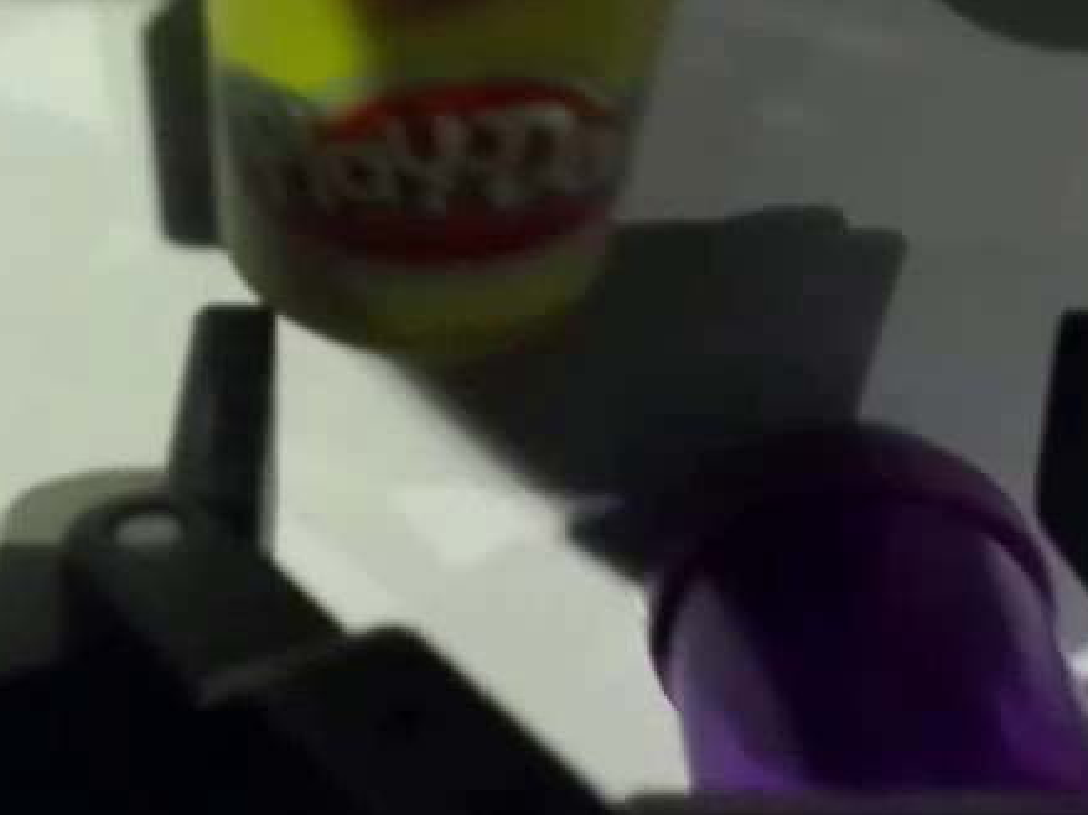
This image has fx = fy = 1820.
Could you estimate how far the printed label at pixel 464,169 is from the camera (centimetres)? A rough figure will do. 14 cm
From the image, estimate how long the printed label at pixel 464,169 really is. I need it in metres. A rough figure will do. 0.03 m
